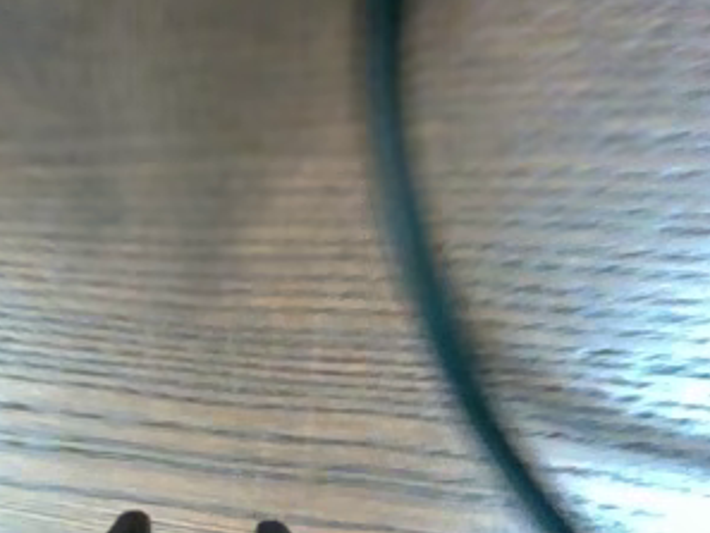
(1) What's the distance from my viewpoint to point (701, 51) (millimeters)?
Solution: About 92 mm from the camera.
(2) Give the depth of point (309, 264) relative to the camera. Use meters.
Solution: The depth is 0.111 m.
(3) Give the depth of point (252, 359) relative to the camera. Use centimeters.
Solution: I'd estimate 12.0 cm.
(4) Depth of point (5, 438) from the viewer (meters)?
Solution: It's roughly 0.139 m from the lens.
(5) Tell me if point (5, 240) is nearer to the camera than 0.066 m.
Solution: no
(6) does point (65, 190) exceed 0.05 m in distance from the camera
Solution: yes
